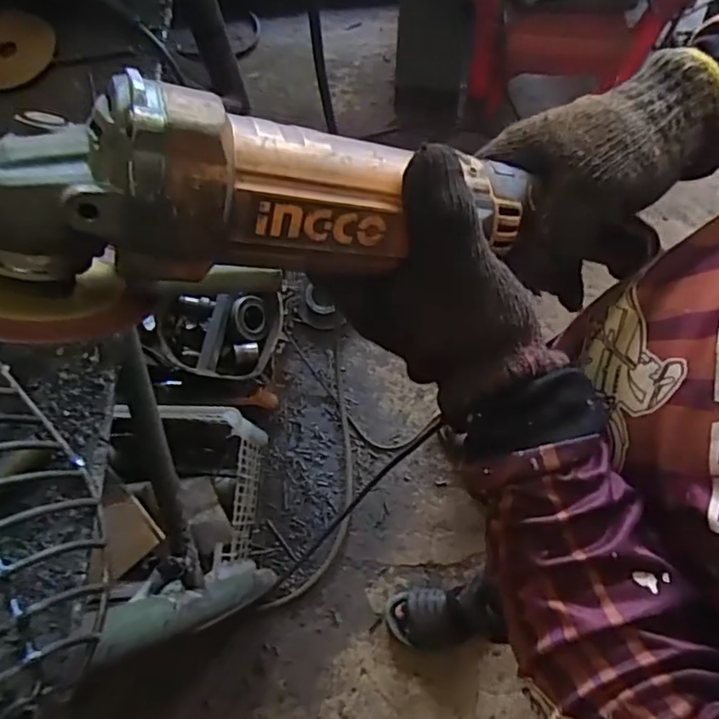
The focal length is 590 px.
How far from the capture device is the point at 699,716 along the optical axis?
0.224 meters

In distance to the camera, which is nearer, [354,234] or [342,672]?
[354,234]

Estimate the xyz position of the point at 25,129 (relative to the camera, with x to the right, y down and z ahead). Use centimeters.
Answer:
(-12.3, -8.5, 22.0)

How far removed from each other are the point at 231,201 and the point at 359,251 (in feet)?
0.208

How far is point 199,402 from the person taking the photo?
42.24 inches

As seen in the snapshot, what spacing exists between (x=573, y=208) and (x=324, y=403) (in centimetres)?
102.1

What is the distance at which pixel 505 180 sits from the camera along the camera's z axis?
29.4cm

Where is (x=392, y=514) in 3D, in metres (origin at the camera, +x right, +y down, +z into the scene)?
(0.069, 0.319, 1.220)

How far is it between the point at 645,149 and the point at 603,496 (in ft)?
0.557

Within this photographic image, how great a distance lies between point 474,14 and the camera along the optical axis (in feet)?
4.015

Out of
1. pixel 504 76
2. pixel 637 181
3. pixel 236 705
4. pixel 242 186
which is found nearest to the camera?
pixel 242 186

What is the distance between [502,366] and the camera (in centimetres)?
27.1

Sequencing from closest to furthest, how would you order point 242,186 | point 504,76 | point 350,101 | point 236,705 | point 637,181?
point 242,186 → point 637,181 → point 236,705 → point 504,76 → point 350,101

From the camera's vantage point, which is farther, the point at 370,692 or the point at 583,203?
the point at 370,692

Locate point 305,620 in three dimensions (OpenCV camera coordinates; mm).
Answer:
(-106, 513, 1170)

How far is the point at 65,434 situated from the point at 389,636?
3.162ft

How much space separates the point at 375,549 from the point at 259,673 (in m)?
0.317

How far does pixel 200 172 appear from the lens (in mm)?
216

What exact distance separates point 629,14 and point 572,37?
13.3cm

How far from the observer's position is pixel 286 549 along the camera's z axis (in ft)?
3.964

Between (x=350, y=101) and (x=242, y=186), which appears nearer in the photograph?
(x=242, y=186)

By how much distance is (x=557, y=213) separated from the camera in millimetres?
295

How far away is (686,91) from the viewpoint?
29.0 cm
